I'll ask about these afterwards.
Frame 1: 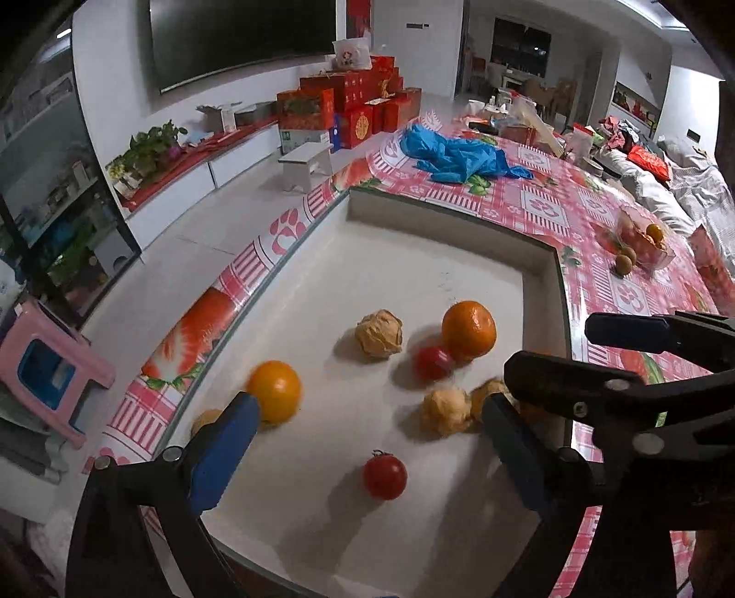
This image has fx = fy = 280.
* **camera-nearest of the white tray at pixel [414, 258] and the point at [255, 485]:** point at [255, 485]
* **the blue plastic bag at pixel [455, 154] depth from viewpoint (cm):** 36.6
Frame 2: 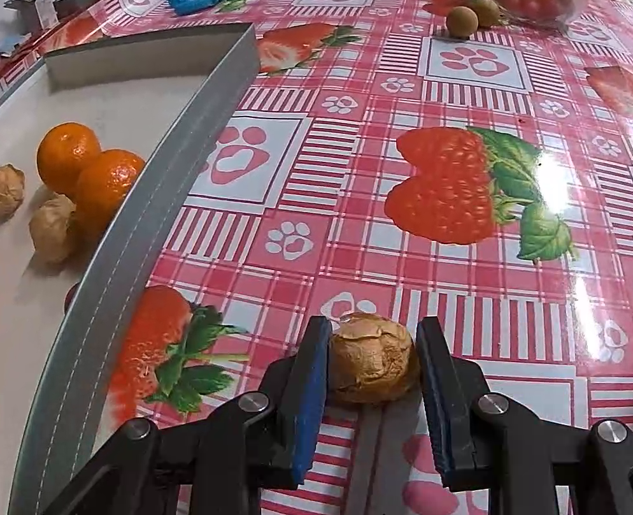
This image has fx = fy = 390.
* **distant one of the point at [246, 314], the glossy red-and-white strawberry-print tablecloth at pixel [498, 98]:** glossy red-and-white strawberry-print tablecloth at pixel [498, 98]
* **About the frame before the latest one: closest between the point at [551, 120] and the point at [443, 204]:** point at [443, 204]
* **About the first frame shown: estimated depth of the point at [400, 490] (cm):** 12.4
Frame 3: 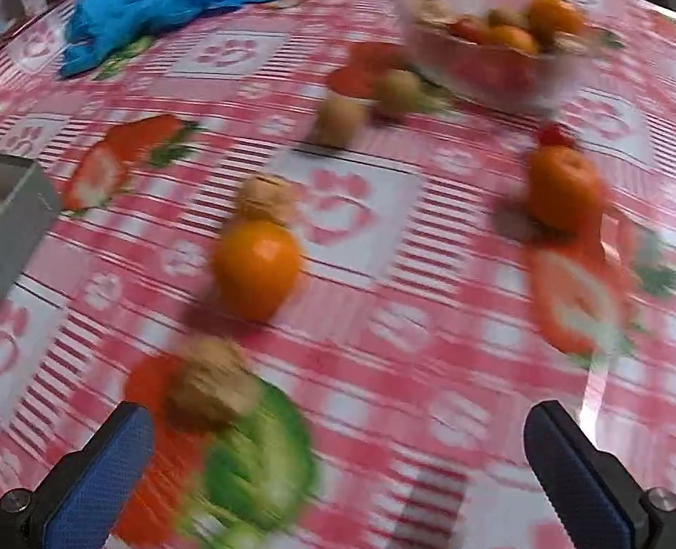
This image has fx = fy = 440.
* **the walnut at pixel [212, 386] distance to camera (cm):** 12.9
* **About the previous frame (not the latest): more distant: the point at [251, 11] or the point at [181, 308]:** point at [251, 11]
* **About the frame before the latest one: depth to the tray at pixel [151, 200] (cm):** 15.0
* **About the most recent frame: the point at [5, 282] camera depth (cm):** 18.1
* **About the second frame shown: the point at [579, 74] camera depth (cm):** 21.9
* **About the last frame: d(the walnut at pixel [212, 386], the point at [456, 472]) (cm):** 8.3
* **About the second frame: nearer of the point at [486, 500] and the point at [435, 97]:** point at [486, 500]
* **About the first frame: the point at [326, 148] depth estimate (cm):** 133.8
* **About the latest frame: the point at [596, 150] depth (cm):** 20.8
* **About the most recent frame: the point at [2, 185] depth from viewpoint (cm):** 21.3
